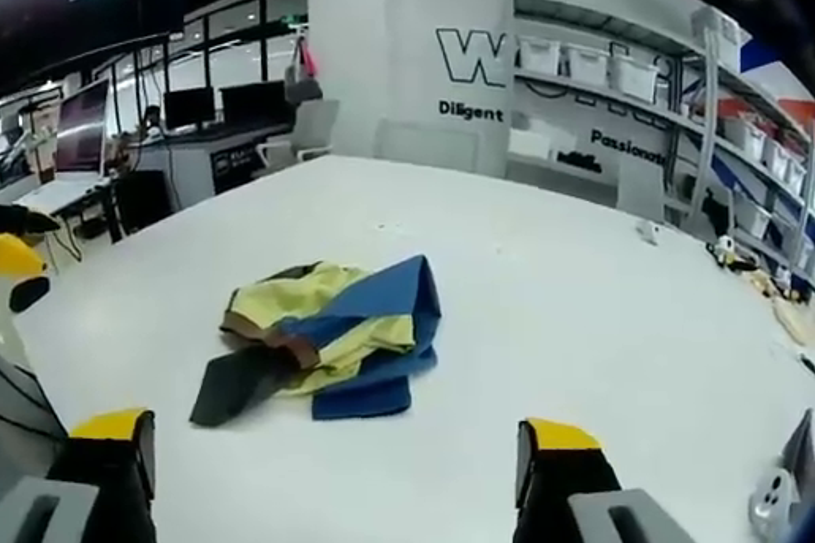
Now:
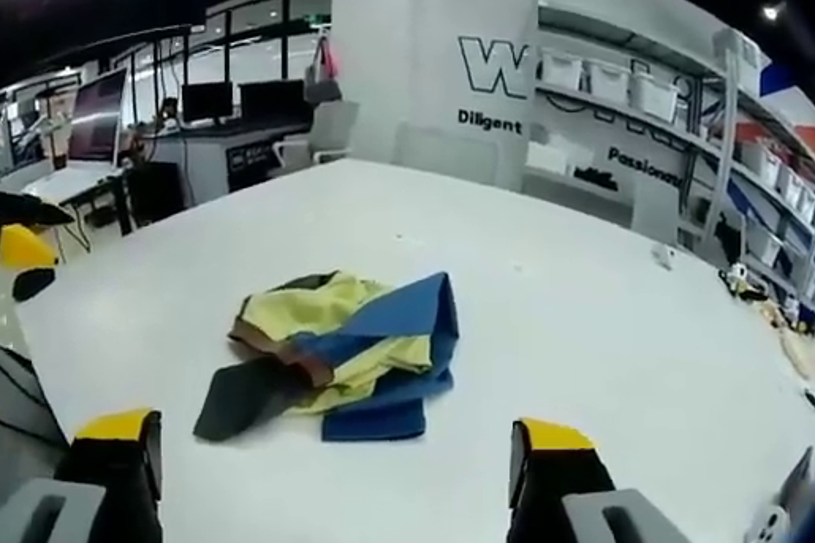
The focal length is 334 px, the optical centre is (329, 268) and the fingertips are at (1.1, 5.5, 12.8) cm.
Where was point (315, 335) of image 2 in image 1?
[299, 319]
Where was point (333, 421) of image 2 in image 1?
[321, 401]
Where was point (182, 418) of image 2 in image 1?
[179, 408]
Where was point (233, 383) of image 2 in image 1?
[225, 371]
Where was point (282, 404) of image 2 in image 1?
[272, 386]
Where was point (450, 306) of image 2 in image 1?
[430, 287]
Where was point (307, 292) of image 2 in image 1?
[292, 281]
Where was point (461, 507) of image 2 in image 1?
[450, 479]
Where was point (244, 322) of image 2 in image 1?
[233, 313]
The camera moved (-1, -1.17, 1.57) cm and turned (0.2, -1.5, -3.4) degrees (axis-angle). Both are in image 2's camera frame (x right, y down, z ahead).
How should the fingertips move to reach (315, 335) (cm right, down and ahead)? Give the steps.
In image 1: (299, 319)
Lens distortion: small
Corrected for the turn = (299, 319) rotated by (-0.2, 1.5, 3.4) degrees = (305, 318)
Shift in y = 318 - 335 = -17 px
Pixels from centre = 318 - 268 = 50 px
Depth = (focal length * move down - pixels from centre * move ahead) / shift = (334 * (-1.17) - 50 * 1.57) / (-17) = (-390.78 - 78.5) / (-17) = -469.28 / (-17) = 27.6 cm
Right of the camera = (x - centre x) * depth / focal length = (315 - 329) * 27.6 / 334 = -1.2 cm
Down from the camera = (y - centre y) * depth / focal length = (335 - 268) * 27.6 / 334 = 5.5 cm
From the fingertips = (right, down, depth) - fingertips = (-1.2, 5.5, 27.6) - (1.1, 5.5, 12.8) = (-2.3, 0.0, 14.8) cm
Between the fingers? no
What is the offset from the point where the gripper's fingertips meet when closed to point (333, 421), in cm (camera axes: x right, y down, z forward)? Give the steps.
In image 1: (321, 401)
Lens distortion: too large to triangulate
Estimated depth: about 26.8 cm
Right of the camera: about 0.3 cm
Down from the camera: about 13.3 cm
From the fingertips = (right, down, depth) - fingertips = (0.3, 13.3, 26.8) - (1.1, 5.5, 12.8) = (-0.8, 7.8, 14.0) cm
Between the fingers? no
